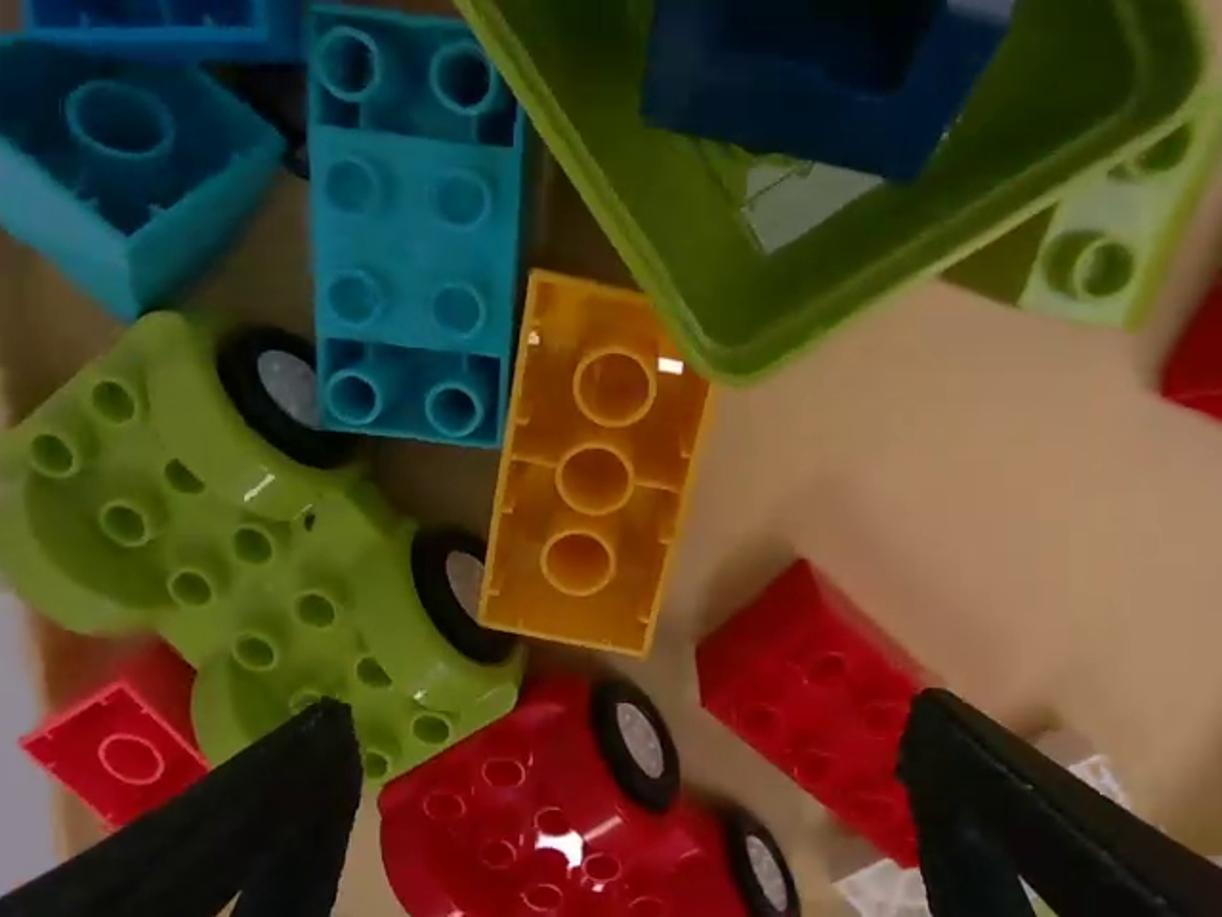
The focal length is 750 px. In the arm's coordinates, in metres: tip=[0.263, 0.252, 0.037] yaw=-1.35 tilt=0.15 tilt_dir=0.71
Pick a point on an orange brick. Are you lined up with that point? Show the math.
Orange brick: pixel (594, 465)
Going straight down, the gripper lands at: (647, 584)
Offset right in the image ≈ -0.010 m
Offset up in the image ≈ 0.021 m
Image right, in the arm's axes = (cos(yaw), sin(yaw)) = (cos(-1.35), sin(-1.35)) = (0.219, -0.976)
Image up, in the arm's axes = (-sin(yaw), cos(yaw)) = (0.976, 0.219)
Move = offset right × image right + offset up × image up = -0.010 × (0.219, -0.976) + 0.021 × (0.976, 0.219) = (0.018, 0.014) m
Goal = tip + move = (0.263, 0.252) + (0.018, 0.014) = (0.281, 0.266) m
Length of the move = √(0.018² + 0.014²) = 0.023 m
Lined up (within 0.02 m)? 0.023 ≥ 0.02, so no
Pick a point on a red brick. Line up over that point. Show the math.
Red brick: pixel (814, 703)
Going straight down, the gripper lands at: (647, 584)
Offset right in the image ≈ 0.033 m
Offset up in the image ≈ -0.030 m
Image right, in the arm's axes = (cos(yaw), sin(yaw)) = (cos(-1.35), sin(-1.35)) = (0.219, -0.976)
Image up, in the arm's axes = (-sin(yaw), cos(yaw)) = (0.976, 0.219)
Move = offset right × image right + offset up × image up = 0.033 × (0.219, -0.976) + (-0.030) × (0.976, 0.219) = (-0.022, -0.039) m
Goal = tip + move = (0.263, 0.252) + (-0.022, -0.039) = (0.241, 0.213) m
Length of the move = √((-0.022)² + (-0.039)²) = 0.045 m
Lined up before moving (within 0.02 m)? 0.045 ≥ 0.02, so no
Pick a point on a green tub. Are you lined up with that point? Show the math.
Green tub: pixel (745, 325)
Going straight down, the gripper lands at: (647, 584)
Offset right in the image ≈ 0.014 m
Offset up in the image ≈ 0.049 m
Image right, in the arm's axes = (cos(yaw), sin(yaw)) = (cos(-1.35), sin(-1.35)) = (0.219, -0.976)
Image up, in the arm's axes = (-sin(yaw), cos(yaw)) = (0.976, 0.219)
Move = offset right × image right + offset up × image up = 0.014 × (0.219, -0.976) + 0.049 × (0.976, 0.219) = (0.051, -0.003) m
Goal = tip + move = (0.263, 0.252) + (0.051, -0.003) = (0.314, 0.249) m
Length of the move = √(0.051² + (-0.003)²) = 0.051 m
Lined up (within 0.02 m)? 0.051 ≥ 0.02, so no
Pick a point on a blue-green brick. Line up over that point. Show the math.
Blue-green brick: pixel (415, 230)
Going straight down, the gripper lands at: (647, 584)
Offset right in the image ≈ -0.035 m
Offset up in the image ≈ 0.061 m
Image right, in the arm's axes = (cos(yaw), sin(yaw)) = (cos(-1.35), sin(-1.35)) = (0.219, -0.976)
Image up, in the arm's axes = (-sin(yaw), cos(yaw)) = (0.976, 0.219)
Move = offset right × image right + offset up × image up = -0.035 × (0.219, -0.976) + 0.061 × (0.976, 0.219) = (0.052, 0.048) m
Goal = tip + move = (0.263, 0.252) + (0.052, 0.048) = (0.315, 0.300) m
Length of the move = √(0.052² + 0.048²) = 0.071 m
Lined up before moving (within 0.02 m)? 0.071 ≥ 0.02, so no
